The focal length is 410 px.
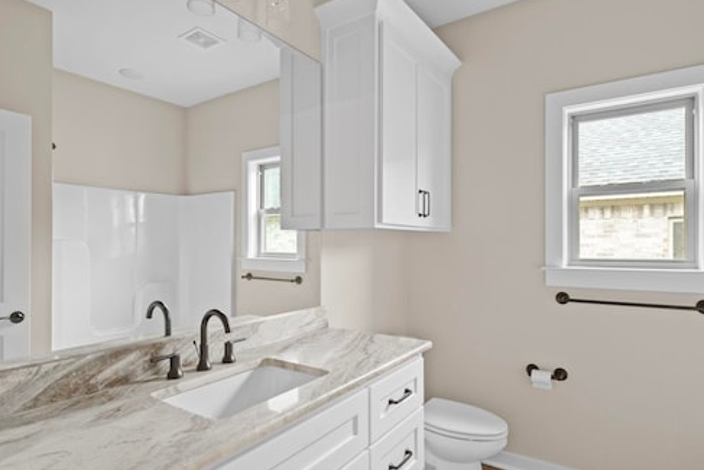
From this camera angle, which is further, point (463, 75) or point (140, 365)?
point (463, 75)

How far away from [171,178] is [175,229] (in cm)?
16

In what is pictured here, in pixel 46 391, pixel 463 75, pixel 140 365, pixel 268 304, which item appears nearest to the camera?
pixel 46 391

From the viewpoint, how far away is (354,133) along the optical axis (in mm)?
1844

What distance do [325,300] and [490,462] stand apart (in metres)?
1.40

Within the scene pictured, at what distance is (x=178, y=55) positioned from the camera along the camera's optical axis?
138 cm

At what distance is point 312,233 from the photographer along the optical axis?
6.35 ft

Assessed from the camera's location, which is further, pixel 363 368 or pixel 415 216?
pixel 415 216

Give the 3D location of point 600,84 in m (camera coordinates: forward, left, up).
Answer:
(2.08, -1.25, 0.75)

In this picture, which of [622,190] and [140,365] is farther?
[622,190]

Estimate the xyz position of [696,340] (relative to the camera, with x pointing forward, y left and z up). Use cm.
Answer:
(186, -156, -48)

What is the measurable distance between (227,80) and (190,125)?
0.86 feet

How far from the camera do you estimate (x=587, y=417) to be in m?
2.10

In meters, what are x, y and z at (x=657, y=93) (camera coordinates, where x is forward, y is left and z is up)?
(1.95, -1.44, 0.67)

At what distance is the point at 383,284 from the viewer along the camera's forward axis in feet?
8.08

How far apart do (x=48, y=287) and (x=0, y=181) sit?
0.88ft

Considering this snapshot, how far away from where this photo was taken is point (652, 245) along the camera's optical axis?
2.01 meters

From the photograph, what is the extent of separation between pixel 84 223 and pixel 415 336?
2019mm

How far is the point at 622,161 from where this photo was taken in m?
2.10

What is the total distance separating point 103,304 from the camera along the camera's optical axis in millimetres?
1188

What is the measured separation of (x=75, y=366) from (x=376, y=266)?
1.56m

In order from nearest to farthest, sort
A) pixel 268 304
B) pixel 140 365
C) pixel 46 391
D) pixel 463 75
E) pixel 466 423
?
pixel 46 391
pixel 140 365
pixel 268 304
pixel 466 423
pixel 463 75

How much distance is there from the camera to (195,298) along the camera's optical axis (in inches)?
56.5
